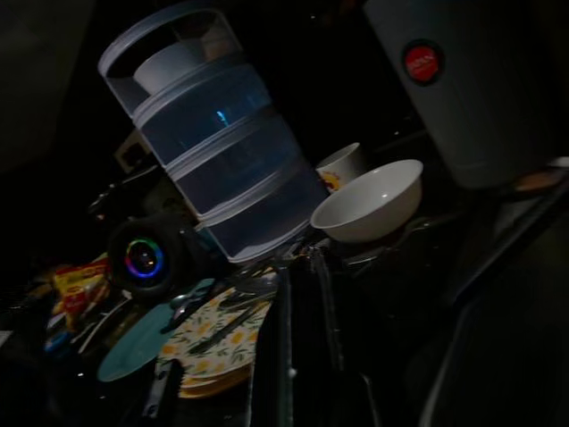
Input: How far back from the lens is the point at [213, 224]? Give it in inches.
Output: 25.1
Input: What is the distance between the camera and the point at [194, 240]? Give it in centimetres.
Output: 65.5
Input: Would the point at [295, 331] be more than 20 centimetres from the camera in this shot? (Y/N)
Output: N
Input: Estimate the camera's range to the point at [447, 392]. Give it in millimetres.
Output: 244
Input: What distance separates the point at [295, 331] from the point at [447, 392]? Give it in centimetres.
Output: 22.6
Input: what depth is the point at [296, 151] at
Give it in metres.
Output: 0.634
